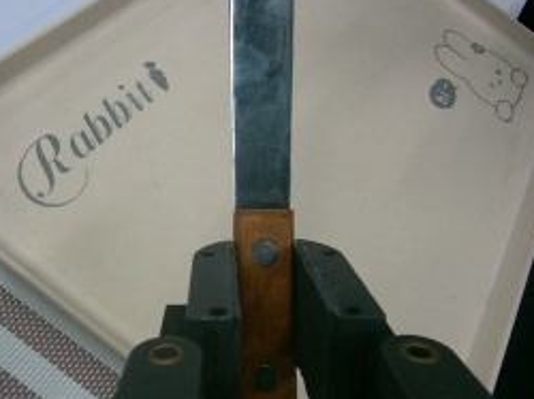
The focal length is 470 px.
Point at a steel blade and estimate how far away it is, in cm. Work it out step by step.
Position in the image: (261, 35)
Edge pixels: (233, 100), (289, 100)
Apparent size = 289 - 233 = 56 px
Real size ~ 1.1 cm
Distance = focal length * real size / apparent size = 470 * 1.1 / 56 = 9.2 cm
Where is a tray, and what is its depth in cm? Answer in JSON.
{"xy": [67, 154], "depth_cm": 21.1}
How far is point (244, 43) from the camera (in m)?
0.095
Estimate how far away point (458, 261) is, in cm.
25.1
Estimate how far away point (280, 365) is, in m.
0.095
